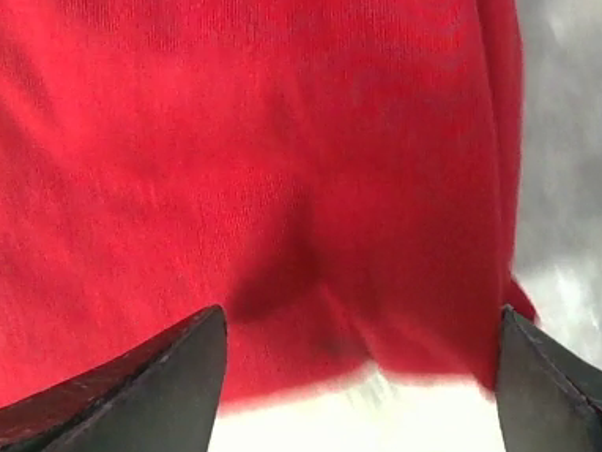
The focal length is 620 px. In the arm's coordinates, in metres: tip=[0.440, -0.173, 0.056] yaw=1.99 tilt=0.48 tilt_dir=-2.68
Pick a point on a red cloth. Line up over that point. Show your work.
Red cloth: pixel (161, 95)
Where the gripper would land: (358, 305)
Offset right in the picture ~ -0.041 m
Offset up in the picture ~ 0.052 m
Picture right, in the arm's axes = (cos(yaw), sin(yaw)) = (cos(1.99), sin(1.99)) = (-0.407, 0.913)
Picture up, in the arm's axes = (-sin(yaw), cos(yaw)) = (-0.913, -0.407)
Move = offset right * picture right + offset up * picture up = -0.041 * (-0.407, 0.913) + 0.052 * (-0.913, -0.407) = (-0.031, -0.059) m
Target = tip + move = (0.440, -0.173) + (-0.031, -0.059) = (0.409, -0.232) m
Length of the move = sqrt((-0.031)**2 + (-0.059)**2) = 0.067 m
Lined up before the move (within 0.02 m)? 0.067 >= 0.02, so no
